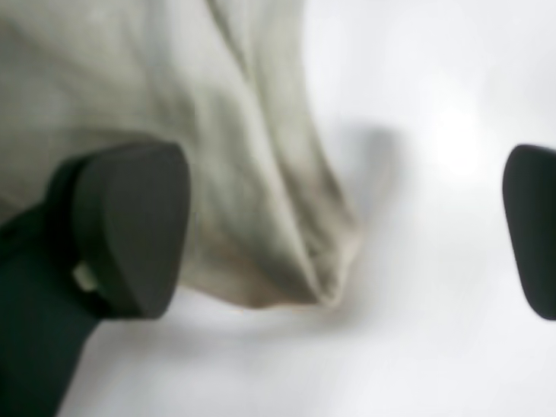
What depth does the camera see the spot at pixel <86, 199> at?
approximately 0.072 metres
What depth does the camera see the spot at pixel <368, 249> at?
approximately 0.161 metres
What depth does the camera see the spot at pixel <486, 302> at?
approximately 0.164 metres
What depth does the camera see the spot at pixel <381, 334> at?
approximately 0.167 metres
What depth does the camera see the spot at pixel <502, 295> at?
approximately 0.164 metres
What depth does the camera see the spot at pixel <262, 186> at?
approximately 0.149 metres
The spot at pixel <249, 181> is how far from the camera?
approximately 0.149 metres
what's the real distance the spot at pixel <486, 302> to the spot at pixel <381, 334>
approximately 0.046 metres
